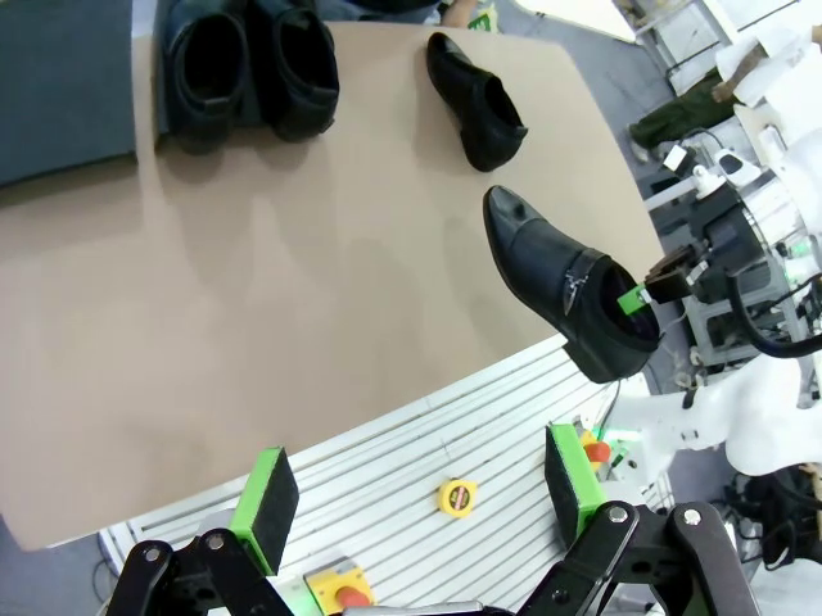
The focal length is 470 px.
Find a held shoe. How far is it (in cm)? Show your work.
Position in the image: (558, 282)
Endpoints: (531, 308), (597, 250)
Apparent span = √((597 − 531)² + (308 − 250)²) = 88 px
True span ≈ 9.8 cm
Distance from the camera = focal length × true span / apparent span = 470 × 9.8 / 88 = 52.3 cm
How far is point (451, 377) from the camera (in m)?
0.600
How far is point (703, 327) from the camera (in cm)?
231.6
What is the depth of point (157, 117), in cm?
44.2
